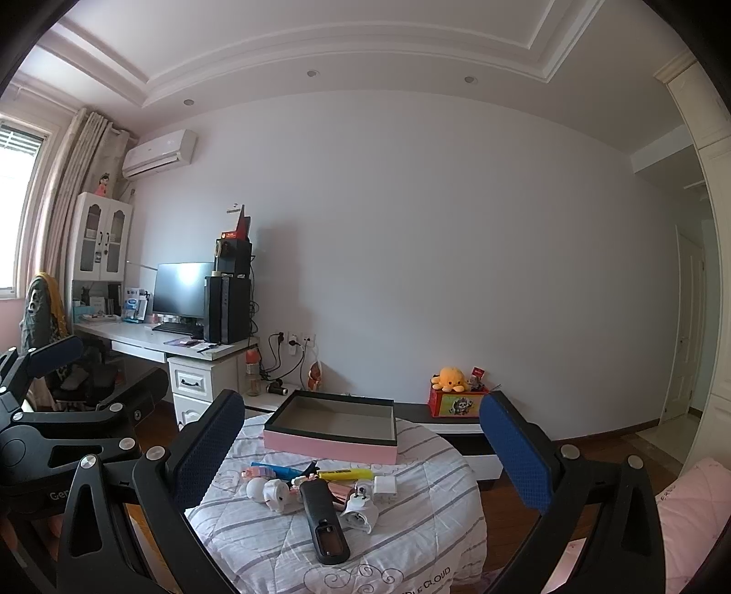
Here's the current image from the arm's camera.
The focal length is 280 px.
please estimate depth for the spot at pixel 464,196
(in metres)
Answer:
1.607m
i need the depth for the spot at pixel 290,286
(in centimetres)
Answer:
170.4cm
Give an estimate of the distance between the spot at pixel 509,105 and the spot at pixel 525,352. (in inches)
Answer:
73.3in
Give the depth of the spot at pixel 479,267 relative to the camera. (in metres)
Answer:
1.615m
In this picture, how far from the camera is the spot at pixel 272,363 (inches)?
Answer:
67.6in
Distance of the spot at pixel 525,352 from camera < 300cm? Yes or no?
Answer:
Yes
